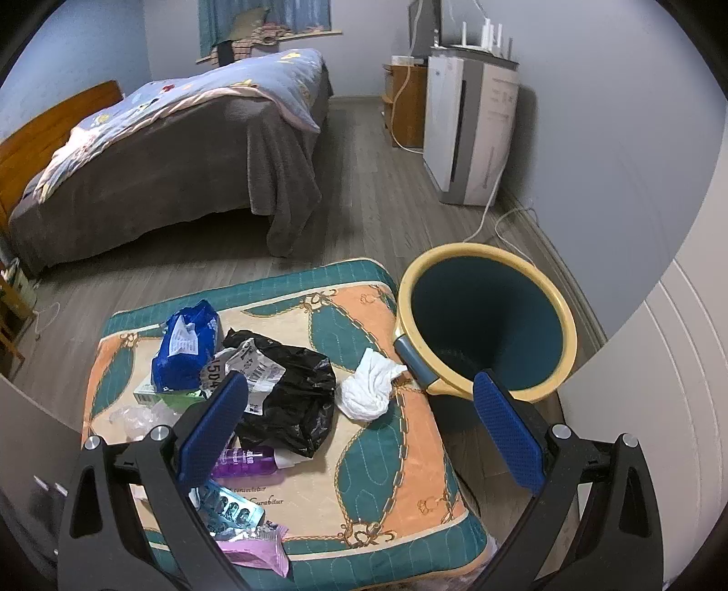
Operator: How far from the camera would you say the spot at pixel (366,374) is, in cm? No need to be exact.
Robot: Around 30 cm.
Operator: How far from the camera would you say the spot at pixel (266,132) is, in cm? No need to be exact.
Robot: It's roughly 58 cm from the lens.
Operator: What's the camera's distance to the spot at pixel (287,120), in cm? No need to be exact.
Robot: 63 cm or so.
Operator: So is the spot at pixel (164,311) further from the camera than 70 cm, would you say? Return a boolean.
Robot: False
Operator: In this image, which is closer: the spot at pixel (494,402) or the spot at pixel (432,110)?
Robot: Pretty sure it's the spot at pixel (494,402).
